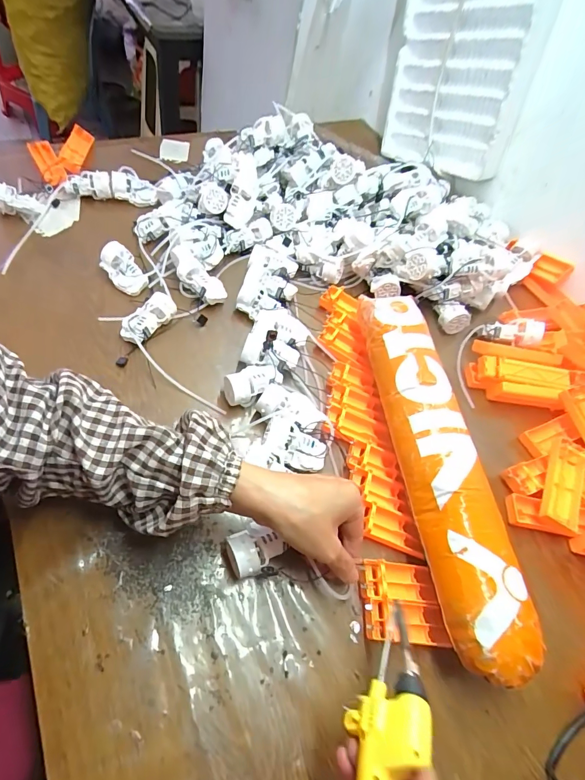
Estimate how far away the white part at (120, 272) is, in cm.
51.4
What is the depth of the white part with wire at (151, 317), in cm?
48.3
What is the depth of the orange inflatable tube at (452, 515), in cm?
39.4
